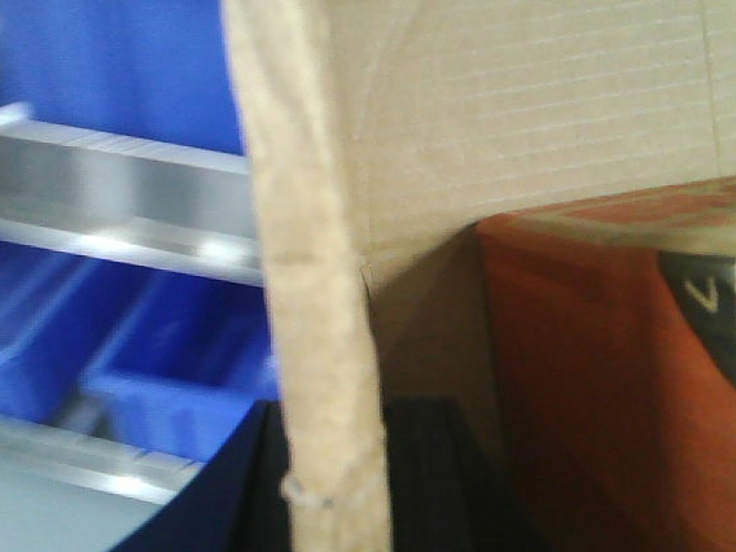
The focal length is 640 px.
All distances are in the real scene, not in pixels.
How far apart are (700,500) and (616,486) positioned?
29 millimetres

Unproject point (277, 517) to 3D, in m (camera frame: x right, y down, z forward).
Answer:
(-0.011, 0.030, 0.079)

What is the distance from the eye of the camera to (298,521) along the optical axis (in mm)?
68

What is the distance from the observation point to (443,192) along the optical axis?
9.71 inches

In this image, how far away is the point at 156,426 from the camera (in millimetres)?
855

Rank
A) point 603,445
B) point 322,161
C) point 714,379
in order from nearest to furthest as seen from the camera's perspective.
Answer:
point 322,161 → point 714,379 → point 603,445

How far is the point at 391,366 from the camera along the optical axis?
0.254 m

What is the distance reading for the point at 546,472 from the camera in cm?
19.8

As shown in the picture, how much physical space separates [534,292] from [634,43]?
0.132 m

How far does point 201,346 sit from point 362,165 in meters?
0.780

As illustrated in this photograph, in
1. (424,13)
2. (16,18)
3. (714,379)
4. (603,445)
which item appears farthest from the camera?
(16,18)

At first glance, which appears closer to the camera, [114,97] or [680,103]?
[680,103]

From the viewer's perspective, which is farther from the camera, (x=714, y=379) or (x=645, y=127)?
(x=645, y=127)

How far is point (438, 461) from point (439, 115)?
0.178m

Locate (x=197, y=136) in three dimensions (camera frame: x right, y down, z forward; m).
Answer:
(-0.132, -0.108, 0.491)

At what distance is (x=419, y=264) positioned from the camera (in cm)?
24.9

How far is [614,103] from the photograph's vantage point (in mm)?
251

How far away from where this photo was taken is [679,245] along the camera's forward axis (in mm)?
101

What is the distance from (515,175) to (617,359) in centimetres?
13.7

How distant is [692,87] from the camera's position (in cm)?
25.4

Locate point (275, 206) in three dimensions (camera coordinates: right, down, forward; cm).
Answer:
(-0.9, -0.7, 6.4)

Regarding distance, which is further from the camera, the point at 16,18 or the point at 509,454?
the point at 16,18

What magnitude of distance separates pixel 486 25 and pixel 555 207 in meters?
0.073
